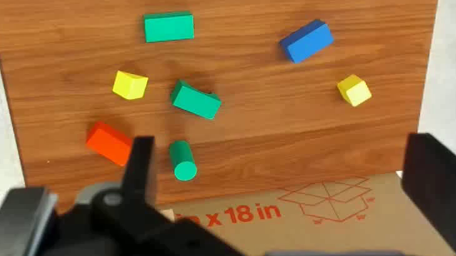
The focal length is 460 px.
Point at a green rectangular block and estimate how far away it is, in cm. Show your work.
Location: (167, 25)
Edges: (145, 28), (193, 24)
Apparent size = sqrt((193 - 145)^2 + (28 - 24)^2) = 48 px
Actual size: about 6.0 cm
Depth = focal length * actual size / apparent size = 460 * 6.0 / 48 = 57.5 cm
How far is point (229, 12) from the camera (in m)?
0.603
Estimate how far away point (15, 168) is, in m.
1.566
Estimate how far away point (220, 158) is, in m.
0.686
